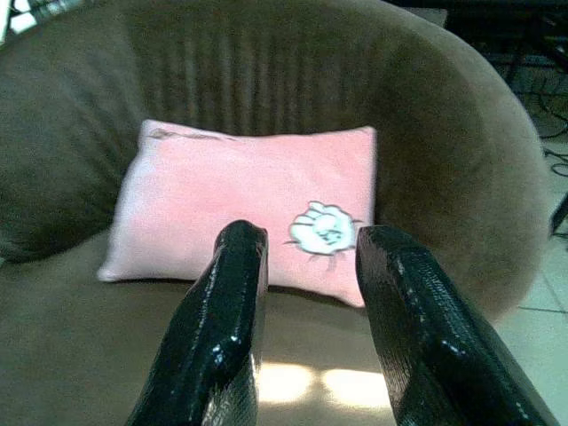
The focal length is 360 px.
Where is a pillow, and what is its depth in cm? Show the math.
Location: (231, 194)
Endpoints: (120, 192), (372, 218)
Span in the image = sqrt((372 - 120)**2 + (218 - 192)**2) = 253 px
Real span ~ 36.6 cm
Distance from the camera = focal length * real span / span in the image = 360 * 36.6 / 253 = 52.1 cm
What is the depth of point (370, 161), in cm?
52.6
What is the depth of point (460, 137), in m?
0.460
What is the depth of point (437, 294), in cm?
6.3
